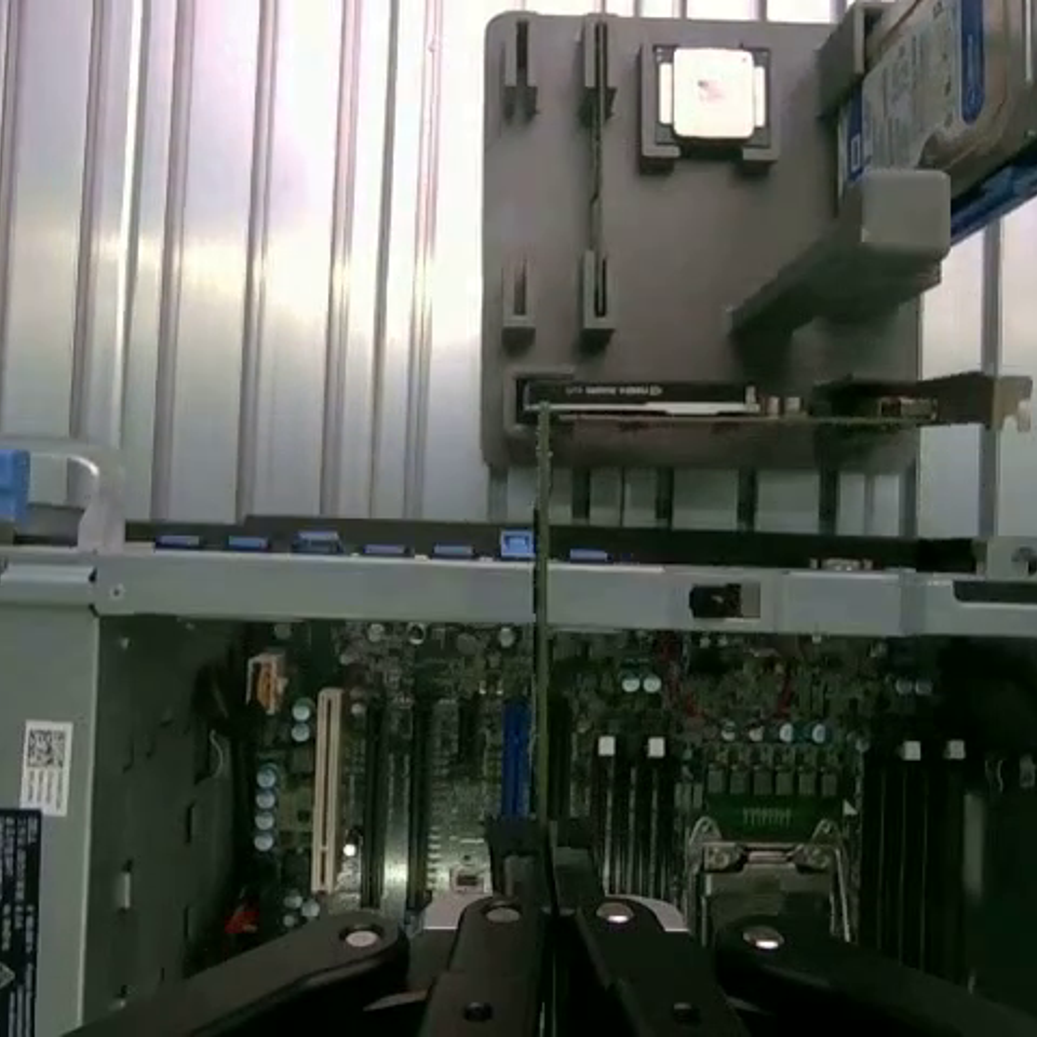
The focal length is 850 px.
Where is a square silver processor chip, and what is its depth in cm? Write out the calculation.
Pixel: (714, 102)
Edges: (670, 93), (763, 93)
Size in the image = 763 − 670 = 93 px
Real size ≈ 4.4 cm
Distance from the camera = focal length × real size ÷ size in the image = 850 × 4.4 ÷ 93 = 40.2 cm
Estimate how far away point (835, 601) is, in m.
0.236
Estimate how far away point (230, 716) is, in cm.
32.7
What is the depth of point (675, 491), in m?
0.407
